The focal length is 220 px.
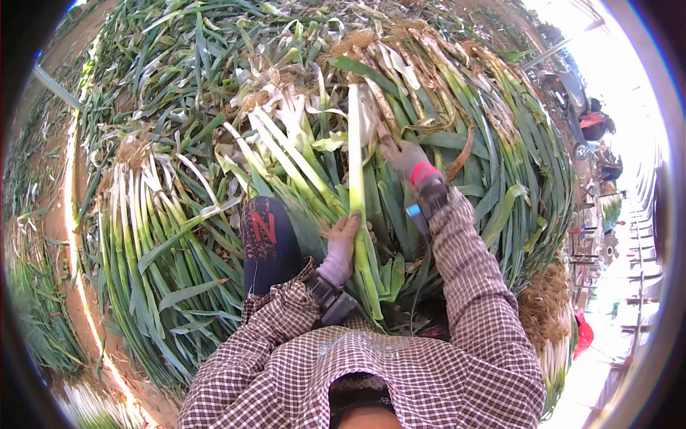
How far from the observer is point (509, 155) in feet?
1.501

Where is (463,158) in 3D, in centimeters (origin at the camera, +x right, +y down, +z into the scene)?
(30.8, -13.9, 45.2)

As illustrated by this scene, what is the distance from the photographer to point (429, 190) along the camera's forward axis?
0.375 meters

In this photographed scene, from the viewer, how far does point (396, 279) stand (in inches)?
18.60

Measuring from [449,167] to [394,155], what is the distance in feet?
0.587

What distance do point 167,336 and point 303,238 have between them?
26.20 inches

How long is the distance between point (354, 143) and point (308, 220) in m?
0.224

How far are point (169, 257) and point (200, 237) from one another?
0.149 meters

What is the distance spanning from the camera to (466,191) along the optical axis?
44.8 centimetres

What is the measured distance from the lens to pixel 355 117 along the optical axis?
495 millimetres

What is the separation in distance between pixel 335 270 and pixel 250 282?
0.152 meters

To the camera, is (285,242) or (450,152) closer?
(285,242)

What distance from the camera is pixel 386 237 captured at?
58.7 cm

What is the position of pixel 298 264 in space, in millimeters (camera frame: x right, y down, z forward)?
(-70, 90, 405)

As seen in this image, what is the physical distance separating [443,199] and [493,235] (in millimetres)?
257

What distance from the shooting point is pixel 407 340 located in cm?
29.3

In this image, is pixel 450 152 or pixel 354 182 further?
pixel 450 152

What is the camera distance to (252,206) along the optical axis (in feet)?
1.178

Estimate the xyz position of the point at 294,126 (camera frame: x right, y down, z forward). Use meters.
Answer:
(-0.127, -0.279, 0.631)

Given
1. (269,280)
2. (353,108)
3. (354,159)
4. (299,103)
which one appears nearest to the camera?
(269,280)

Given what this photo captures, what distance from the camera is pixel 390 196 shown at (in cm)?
54.9

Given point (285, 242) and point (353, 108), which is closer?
point (285, 242)

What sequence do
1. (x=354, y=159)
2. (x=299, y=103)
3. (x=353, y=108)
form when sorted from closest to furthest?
1. (x=354, y=159)
2. (x=353, y=108)
3. (x=299, y=103)
